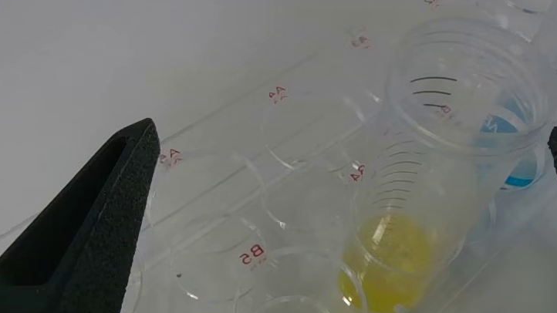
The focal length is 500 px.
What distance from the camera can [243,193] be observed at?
0.701 ft

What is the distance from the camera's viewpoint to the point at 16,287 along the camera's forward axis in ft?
0.246

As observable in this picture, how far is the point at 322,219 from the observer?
208mm

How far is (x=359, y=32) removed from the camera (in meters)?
0.271

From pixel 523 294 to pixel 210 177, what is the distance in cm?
13.9

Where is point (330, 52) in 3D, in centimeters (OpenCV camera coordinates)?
(2.8, -5.5, 26.2)

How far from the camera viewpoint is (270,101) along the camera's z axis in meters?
0.242

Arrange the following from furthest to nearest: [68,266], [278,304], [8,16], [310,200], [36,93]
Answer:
[8,16]
[36,93]
[310,200]
[278,304]
[68,266]

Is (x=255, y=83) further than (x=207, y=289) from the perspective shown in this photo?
Yes

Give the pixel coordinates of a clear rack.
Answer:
(226, 132)

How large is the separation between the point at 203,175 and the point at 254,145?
1.07 inches

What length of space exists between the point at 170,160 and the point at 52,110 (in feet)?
0.203

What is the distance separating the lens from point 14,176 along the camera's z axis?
215 millimetres

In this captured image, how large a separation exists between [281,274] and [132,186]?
0.337ft

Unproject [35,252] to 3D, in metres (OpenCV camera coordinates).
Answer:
(-0.039, 0.015, 0.082)

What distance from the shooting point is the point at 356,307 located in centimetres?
18.8

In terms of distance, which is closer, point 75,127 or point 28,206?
point 28,206

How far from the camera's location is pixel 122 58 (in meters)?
0.253
